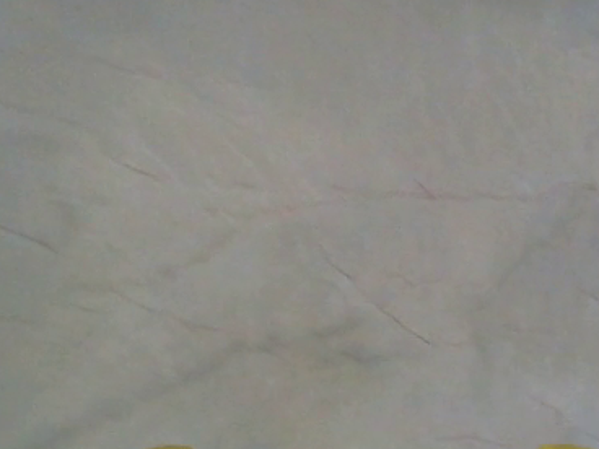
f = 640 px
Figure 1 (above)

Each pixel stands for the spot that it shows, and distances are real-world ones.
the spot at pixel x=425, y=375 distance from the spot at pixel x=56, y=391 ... 12 cm
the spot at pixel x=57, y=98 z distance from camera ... 14 cm
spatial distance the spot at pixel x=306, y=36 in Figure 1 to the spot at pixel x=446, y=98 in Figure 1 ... 6 cm
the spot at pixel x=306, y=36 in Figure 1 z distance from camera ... 18 cm
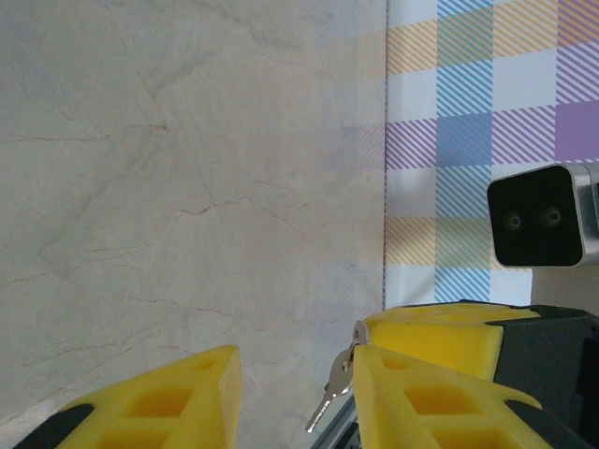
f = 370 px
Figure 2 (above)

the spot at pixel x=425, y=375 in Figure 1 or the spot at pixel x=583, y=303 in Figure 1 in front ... The spot at pixel x=425, y=375 in Figure 1
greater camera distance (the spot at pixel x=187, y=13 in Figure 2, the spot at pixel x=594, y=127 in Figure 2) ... The spot at pixel x=594, y=127 in Figure 2
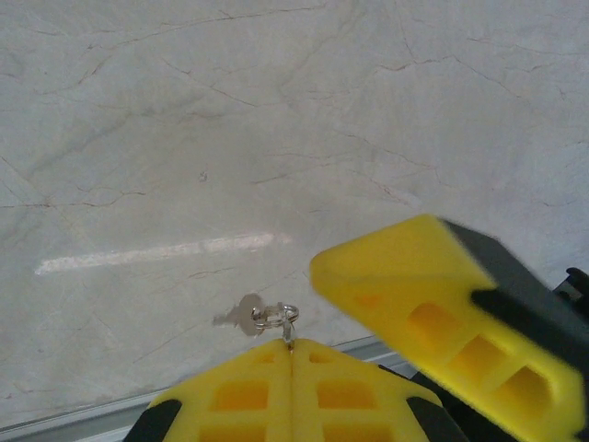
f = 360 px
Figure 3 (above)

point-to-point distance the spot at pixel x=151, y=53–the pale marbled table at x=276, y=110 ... 8 cm
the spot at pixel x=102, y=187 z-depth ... 21 cm
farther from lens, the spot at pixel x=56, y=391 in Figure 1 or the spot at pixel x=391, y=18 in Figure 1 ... The spot at pixel x=391, y=18 in Figure 1
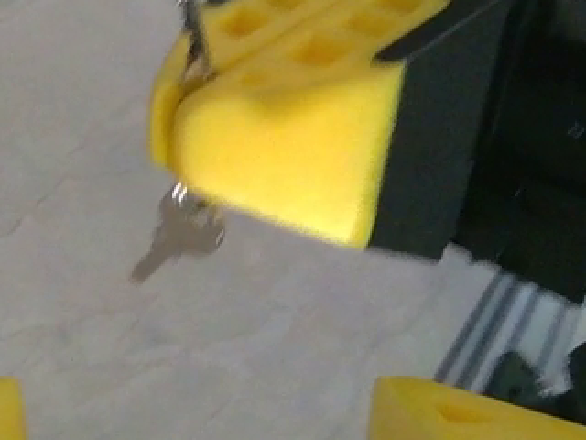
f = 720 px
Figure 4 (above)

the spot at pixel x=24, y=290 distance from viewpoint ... 35 cm
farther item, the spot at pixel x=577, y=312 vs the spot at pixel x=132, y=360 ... The spot at pixel x=577, y=312
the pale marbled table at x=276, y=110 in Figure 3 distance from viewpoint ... 23 cm
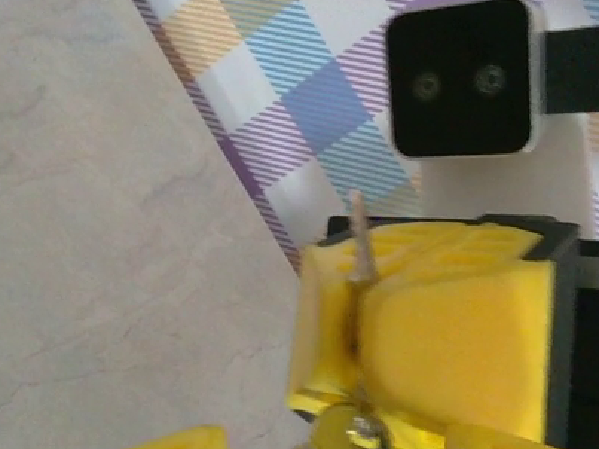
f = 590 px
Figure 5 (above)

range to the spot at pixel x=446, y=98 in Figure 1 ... 21 cm
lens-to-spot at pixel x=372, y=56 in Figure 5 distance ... 71 cm
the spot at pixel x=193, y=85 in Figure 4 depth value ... 12 cm
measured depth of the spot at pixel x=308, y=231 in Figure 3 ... 28 cm
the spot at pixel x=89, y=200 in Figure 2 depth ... 16 cm
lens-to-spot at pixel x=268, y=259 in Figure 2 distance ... 29 cm
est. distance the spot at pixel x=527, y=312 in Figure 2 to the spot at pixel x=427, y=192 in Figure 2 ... 56 cm
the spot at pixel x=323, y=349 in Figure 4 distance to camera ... 48 cm
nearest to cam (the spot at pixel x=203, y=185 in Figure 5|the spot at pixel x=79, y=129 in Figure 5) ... The spot at pixel x=79, y=129 in Figure 5
